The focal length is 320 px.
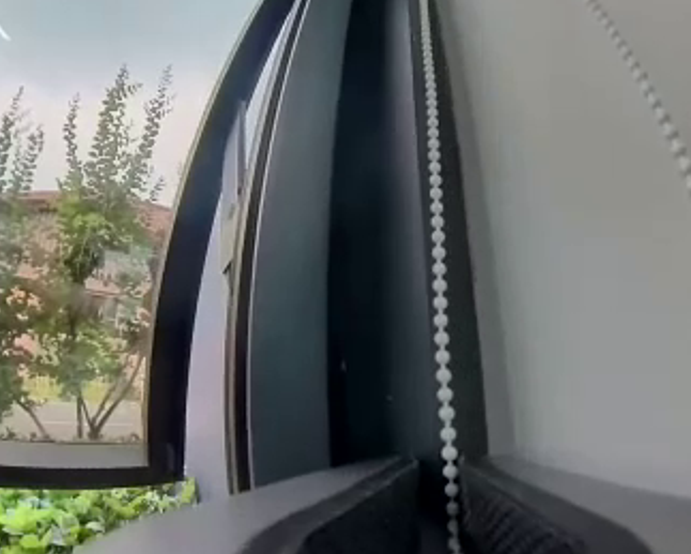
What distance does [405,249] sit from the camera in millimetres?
130

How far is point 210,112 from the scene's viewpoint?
28.9 cm

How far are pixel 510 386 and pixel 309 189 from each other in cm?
12.2

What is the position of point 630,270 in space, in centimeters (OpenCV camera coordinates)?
(10.5, -0.4, 9.1)

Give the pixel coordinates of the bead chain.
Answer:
(437, 189)

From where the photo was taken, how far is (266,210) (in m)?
0.139

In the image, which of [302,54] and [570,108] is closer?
[570,108]

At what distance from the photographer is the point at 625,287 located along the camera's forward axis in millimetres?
91

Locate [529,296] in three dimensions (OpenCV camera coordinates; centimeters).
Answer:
(7.4, 0.7, 11.7)

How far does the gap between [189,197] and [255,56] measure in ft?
0.482

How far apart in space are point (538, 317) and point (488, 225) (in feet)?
0.155

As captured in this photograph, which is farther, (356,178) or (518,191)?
(356,178)

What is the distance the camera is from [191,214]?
261mm

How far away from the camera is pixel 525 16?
13.7 centimetres

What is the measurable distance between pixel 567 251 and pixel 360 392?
104 millimetres

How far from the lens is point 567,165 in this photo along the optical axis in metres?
0.114

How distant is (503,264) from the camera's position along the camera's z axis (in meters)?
0.126
